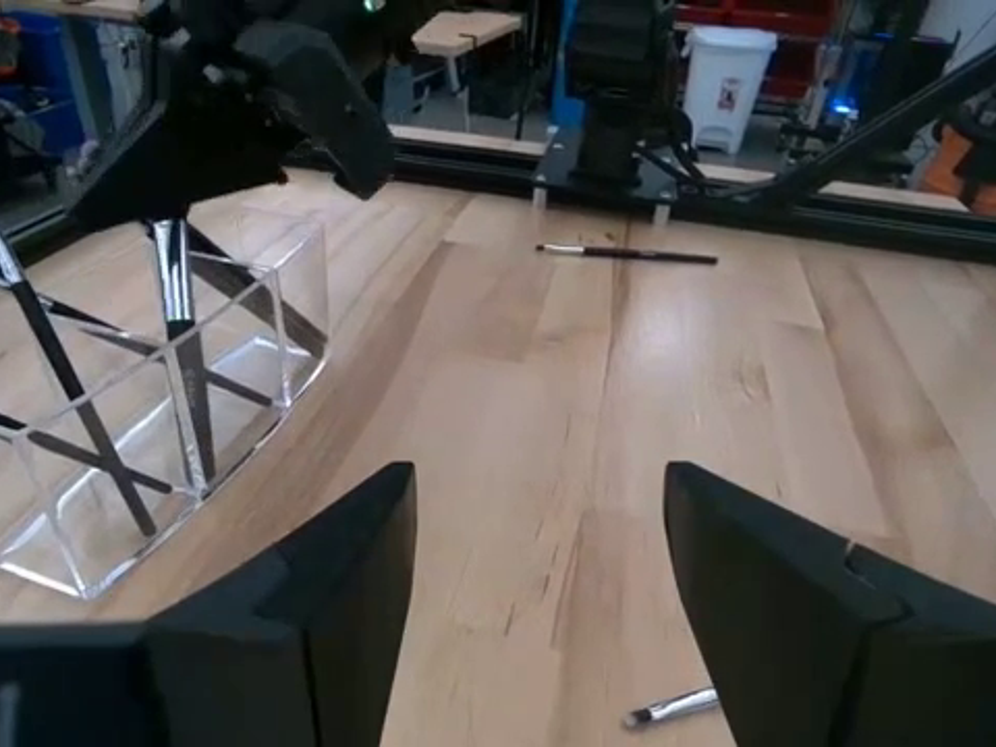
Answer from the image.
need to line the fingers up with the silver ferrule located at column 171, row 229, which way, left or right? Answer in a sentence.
To bring the tool in line with the silver ferrule located at column 171, row 229, nudge it left.

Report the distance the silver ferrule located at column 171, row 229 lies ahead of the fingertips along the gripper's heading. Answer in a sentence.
The gripper's remaining advance to be level with the silver ferrule located at column 171, row 229 is 198 millimetres.

